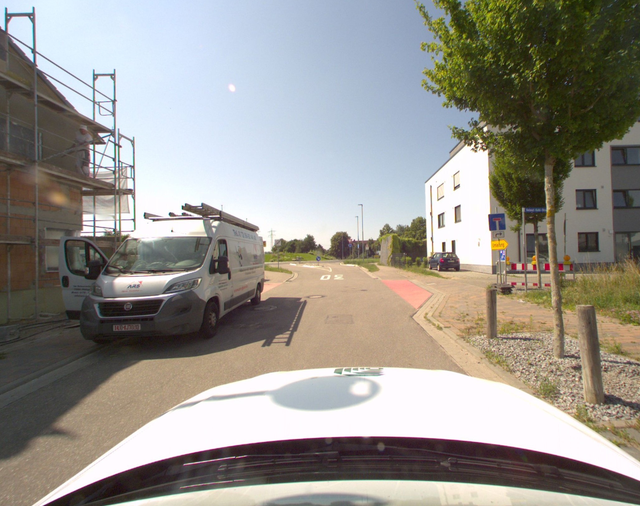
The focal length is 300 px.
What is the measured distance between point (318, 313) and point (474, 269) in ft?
59.3

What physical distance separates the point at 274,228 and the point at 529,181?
24136 millimetres

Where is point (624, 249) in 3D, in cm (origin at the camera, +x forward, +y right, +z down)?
(1798, 2029, -24)

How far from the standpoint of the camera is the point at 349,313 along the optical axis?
306 inches

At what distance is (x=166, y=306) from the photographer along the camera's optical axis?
5.28 meters

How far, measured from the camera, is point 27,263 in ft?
32.2

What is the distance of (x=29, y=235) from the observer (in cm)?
887

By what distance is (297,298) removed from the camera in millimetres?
10778

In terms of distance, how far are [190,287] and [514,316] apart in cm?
670

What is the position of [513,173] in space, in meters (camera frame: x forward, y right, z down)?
(4.25, 2.93, -1.18)

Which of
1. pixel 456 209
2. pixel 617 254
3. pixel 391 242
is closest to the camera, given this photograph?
pixel 617 254

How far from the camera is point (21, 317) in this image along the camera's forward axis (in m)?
9.57

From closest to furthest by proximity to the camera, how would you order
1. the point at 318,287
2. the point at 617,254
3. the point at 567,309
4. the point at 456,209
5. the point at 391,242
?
the point at 567,309 → the point at 318,287 → the point at 617,254 → the point at 456,209 → the point at 391,242

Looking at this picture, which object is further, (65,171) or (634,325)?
(65,171)

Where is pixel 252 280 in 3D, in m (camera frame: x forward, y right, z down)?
(9.26, -1.94, 0.80)

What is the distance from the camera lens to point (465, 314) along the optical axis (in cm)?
696

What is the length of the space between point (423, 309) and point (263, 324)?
4.31 m

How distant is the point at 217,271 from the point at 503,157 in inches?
217

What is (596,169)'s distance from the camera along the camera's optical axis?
1814cm

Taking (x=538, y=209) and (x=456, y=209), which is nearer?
(x=538, y=209)

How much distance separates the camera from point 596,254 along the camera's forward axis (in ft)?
59.4

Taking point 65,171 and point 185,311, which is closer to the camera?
point 185,311

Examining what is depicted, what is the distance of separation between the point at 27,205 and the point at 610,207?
28.9 m
